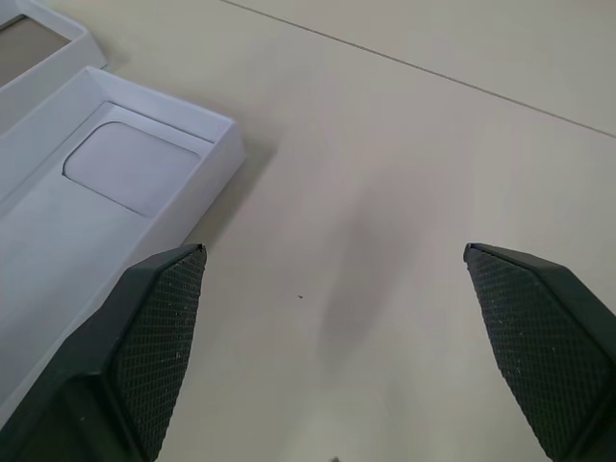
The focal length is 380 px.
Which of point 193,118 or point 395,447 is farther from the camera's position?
point 193,118

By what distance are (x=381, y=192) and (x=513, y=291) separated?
116 mm

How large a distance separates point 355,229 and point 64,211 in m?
0.153

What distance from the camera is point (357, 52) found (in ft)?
0.797

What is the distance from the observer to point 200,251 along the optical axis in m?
0.099

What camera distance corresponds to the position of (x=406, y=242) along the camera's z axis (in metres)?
0.175

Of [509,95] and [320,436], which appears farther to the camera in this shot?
[509,95]

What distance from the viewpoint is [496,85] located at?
0.220 meters

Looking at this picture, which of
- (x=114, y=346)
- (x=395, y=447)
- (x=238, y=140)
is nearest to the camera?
(x=114, y=346)

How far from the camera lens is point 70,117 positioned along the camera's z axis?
221mm

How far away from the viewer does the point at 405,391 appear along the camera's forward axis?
0.468 feet

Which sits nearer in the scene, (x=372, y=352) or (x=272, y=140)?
(x=372, y=352)

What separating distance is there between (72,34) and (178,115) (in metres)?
0.133

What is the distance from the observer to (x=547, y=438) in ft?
0.226

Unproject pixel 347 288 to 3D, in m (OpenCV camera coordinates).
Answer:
(0.020, 0.025, 0.167)

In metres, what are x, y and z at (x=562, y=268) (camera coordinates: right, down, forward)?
(0.052, 0.008, 0.075)

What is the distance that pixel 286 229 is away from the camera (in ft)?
0.607

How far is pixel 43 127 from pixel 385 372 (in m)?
0.217

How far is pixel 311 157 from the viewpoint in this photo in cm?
20.6

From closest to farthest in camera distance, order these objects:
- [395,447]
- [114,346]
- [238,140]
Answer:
[114,346] < [395,447] < [238,140]

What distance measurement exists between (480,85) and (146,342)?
0.229m

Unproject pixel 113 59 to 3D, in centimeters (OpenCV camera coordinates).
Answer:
(-13.3, -12.0, 26.3)
